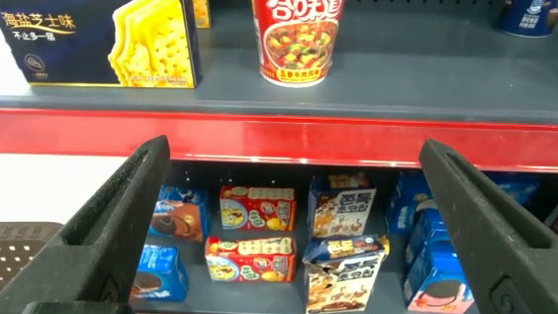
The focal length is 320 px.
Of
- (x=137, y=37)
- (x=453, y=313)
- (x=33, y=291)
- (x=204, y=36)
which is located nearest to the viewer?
(x=33, y=291)

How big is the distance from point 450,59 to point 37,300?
1.373 ft

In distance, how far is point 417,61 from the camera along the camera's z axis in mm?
367

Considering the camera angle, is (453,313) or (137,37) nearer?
(137,37)

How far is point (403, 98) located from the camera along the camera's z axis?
0.304 metres

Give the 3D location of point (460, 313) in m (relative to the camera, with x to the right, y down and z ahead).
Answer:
(0.306, 0.265, 0.550)

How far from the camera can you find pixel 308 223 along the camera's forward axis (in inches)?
25.15

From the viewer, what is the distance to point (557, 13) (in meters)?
0.417

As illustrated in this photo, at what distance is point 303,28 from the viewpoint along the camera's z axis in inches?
10.61

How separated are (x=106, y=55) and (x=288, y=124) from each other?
170 mm

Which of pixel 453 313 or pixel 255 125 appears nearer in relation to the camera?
pixel 255 125

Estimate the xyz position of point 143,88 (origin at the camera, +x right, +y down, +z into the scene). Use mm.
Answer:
(-126, -63, 299)

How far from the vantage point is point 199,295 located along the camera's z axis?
0.548 metres

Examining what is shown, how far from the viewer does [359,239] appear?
494mm

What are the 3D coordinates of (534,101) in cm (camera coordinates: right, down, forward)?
(23.9, -5.2, 31.4)

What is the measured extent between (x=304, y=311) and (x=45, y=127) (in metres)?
0.463

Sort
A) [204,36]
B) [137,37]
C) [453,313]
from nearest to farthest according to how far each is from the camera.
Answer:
[137,37] < [204,36] < [453,313]

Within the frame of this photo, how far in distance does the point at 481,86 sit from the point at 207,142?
0.896 feet

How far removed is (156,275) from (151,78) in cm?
34.4

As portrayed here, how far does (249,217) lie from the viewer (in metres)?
0.632

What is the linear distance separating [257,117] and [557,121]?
0.844 feet

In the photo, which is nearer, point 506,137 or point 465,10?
point 506,137

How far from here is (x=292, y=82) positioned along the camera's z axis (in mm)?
307
